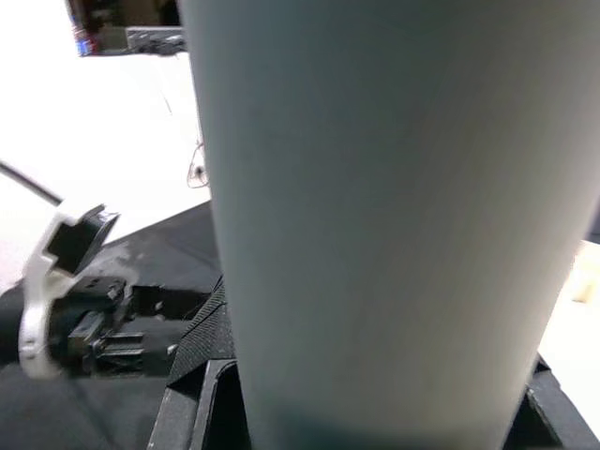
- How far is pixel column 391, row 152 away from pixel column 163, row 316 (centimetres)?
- 27.3 centimetres.
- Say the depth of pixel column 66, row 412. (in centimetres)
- 31.7 centimetres.
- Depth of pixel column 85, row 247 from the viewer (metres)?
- 0.222 metres.
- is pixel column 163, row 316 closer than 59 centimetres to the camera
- Yes.
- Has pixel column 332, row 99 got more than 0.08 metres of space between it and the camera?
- No.
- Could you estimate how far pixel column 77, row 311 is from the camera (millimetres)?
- 235 millimetres.
